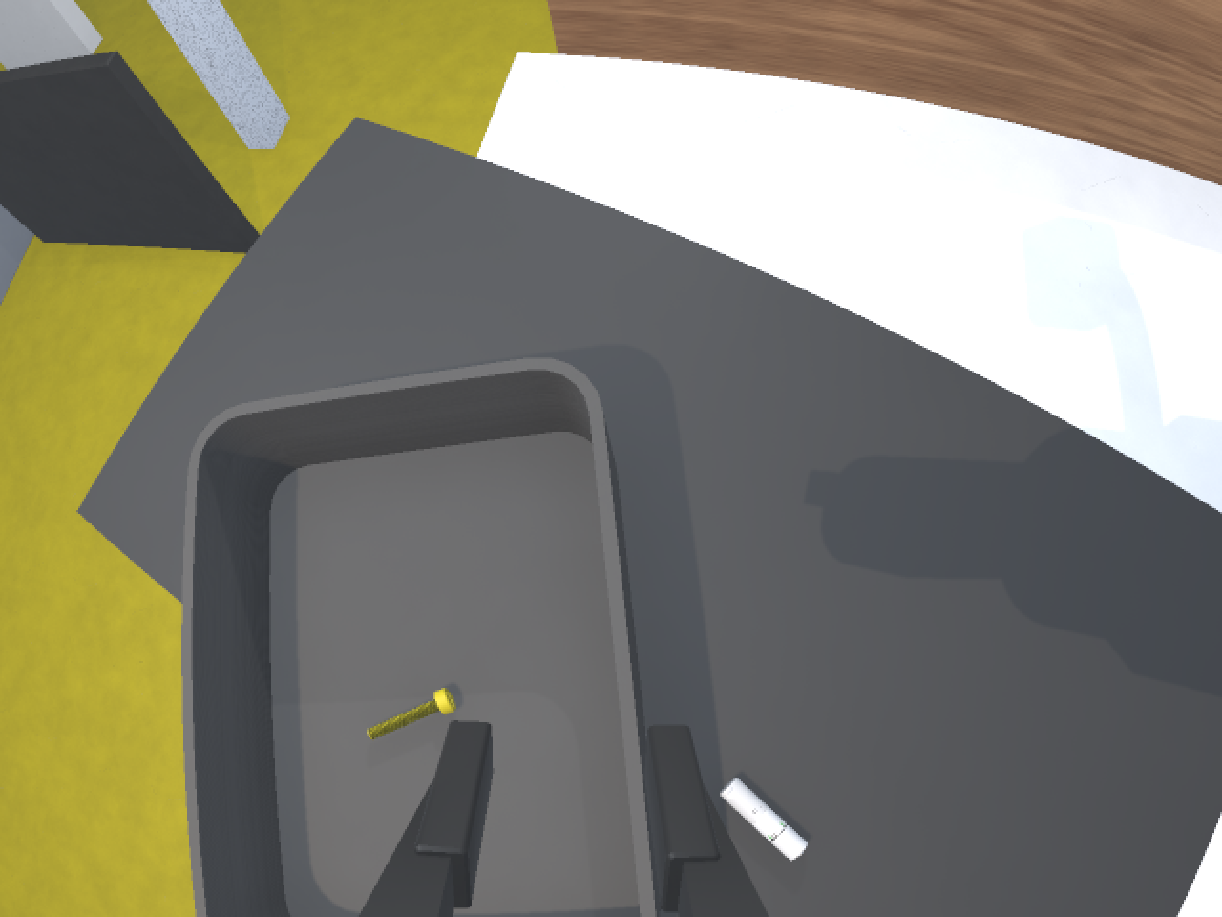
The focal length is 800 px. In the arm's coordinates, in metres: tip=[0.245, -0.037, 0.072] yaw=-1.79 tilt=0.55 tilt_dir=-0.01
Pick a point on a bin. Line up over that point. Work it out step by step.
Bin: pixel (396, 606)
Where the gripper would land: (624, 734)
Offset right in the image ≈ -0.110 m
Offset up in the image ≈ 0.054 m
Image right, in the arm's axes = (cos(yaw), sin(yaw)) = (cos(-1.79), sin(-1.79)) = (-0.217, -0.976)
Image up, in the arm's axes = (-sin(yaw), cos(yaw)) = (0.976, -0.217)
Move = offset right * image right + offset up * image up = -0.110 * (-0.217, -0.976) + 0.054 * (0.976, -0.217) = (0.077, 0.096) m
Goal = tip + move = (0.245, -0.037) + (0.077, 0.096) = (0.322, 0.059) m
Distance to move = sqrt(0.077^2 + 0.096^2) = 0.123 m
Lined up before the move (within 0.02 m)? 0.123 >= 0.02, so no
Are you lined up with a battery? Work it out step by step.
Battery: pixel (764, 818)
Where the gripper would land: (624, 734)
Offset right in the image ≈ 0.056 m
Offset up in the image ≈ -0.039 m
Image right, in the arm's axes = (cos(yaw), sin(yaw)) = (cos(-1.79), sin(-1.79)) = (-0.217, -0.976)
Image up, in the arm's axes = (-sin(yaw), cos(yaw)) = (0.976, -0.217)
Move = offset right * image right + offset up * image up = 0.056 * (-0.217, -0.976) + (-0.039) * (0.976, -0.217) = (-0.050, -0.046) m
Goal = tip + move = (0.245, -0.037) + (-0.050, -0.046) = (0.195, -0.083) m
Distance to move = sqrt((-0.050)^2 + (-0.046)^2) = 0.068 m
Lined up (within 0.02 m)? 0.068 >= 0.02, so no
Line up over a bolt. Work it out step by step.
Bolt: pixel (413, 715)
Where the gripper would land: (624, 734)
Offset right in the image ≈ -0.097 m
Offset up in the image ≈ 0.004 m
Image right, in the arm's axes = (cos(yaw), sin(yaw)) = (cos(-1.79), sin(-1.79)) = (-0.217, -0.976)
Image up, in the arm's axes = (-sin(yaw), cos(yaw)) = (0.976, -0.217)
Move = offset right * image right + offset up * image up = -0.097 * (-0.217, -0.976) + 0.004 * (0.976, -0.217) = (0.025, 0.094) m
Goal = tip + move = (0.245, -0.037) + (0.025, 0.094) = (0.270, 0.057) m
Distance to move = sqrt(0.025^2 + 0.094^2) = 0.097 m
Lined up before the move (within 0.02 m)? 0.097 >= 0.02, so no
